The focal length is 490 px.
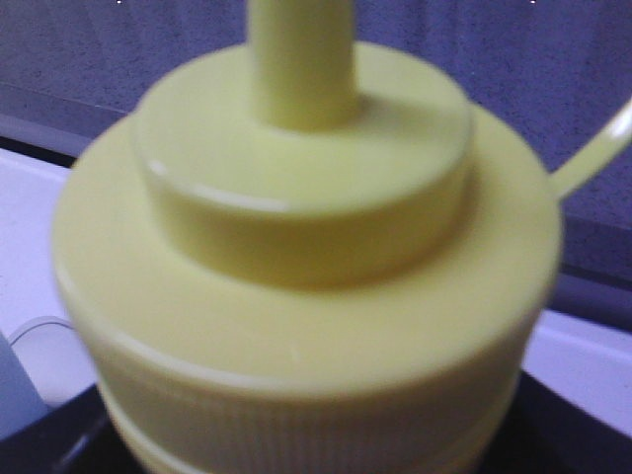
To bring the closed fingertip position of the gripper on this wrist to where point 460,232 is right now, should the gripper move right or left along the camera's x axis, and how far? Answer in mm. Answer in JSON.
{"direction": "right", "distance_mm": 17}

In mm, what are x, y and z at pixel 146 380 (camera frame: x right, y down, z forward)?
(-19, 18, 57)

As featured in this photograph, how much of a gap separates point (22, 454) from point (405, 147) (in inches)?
2.52

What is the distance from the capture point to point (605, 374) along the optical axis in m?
0.32

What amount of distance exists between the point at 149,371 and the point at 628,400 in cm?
34.5

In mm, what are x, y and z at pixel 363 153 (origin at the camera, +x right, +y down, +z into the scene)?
(6, -9, 61)

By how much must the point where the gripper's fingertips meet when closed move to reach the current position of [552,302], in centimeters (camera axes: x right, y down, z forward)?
(17.6, 2.6, 24.9)

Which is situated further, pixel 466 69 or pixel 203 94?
pixel 466 69

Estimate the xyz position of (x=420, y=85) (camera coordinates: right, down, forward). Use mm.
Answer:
(16, -20, 71)

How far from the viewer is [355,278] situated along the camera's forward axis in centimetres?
6.1

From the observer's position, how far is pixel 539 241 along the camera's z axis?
0.07 meters

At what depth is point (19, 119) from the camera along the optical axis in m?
0.52

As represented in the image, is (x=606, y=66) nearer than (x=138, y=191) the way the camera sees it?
No

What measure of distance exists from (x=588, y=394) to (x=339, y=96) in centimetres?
32.6

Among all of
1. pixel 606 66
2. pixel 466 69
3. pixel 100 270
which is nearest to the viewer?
pixel 100 270

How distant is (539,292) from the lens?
0.06 metres

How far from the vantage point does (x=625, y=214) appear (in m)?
0.29

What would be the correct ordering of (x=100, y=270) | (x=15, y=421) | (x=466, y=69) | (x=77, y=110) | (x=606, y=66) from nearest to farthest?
1. (x=100, y=270)
2. (x=15, y=421)
3. (x=606, y=66)
4. (x=466, y=69)
5. (x=77, y=110)

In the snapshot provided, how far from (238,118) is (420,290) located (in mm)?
33

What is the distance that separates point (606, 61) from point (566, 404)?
33.2 cm

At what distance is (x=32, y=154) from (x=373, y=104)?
0.58m

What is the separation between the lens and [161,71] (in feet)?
1.52

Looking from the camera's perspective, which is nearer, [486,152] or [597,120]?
[486,152]

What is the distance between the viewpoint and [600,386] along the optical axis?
315 millimetres

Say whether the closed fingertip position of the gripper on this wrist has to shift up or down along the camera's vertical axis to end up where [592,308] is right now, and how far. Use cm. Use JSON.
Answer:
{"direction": "down", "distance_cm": 2.8}

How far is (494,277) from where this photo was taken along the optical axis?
0.06 m

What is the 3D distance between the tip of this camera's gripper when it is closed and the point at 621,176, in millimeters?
288
